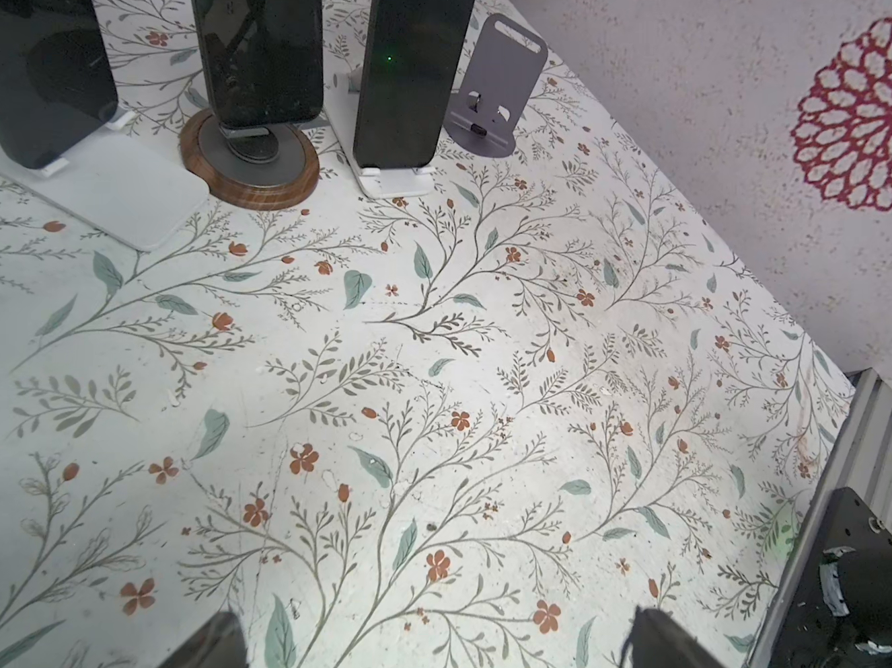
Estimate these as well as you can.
Query: If the black phone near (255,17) switched sides relative to the gripper, would it end up on the camera's right?
a: no b: yes
Result: b
Query: If I widen the canvas only on the side opposite where the black phone lies relative to the gripper, do I extend the left or right edge?
a: left b: right
Result: b
Query: Which side should I shove the white stand near (112,182) from, left or right, so it slides out of the frame across the closer side edge?
a: right b: left
Result: a
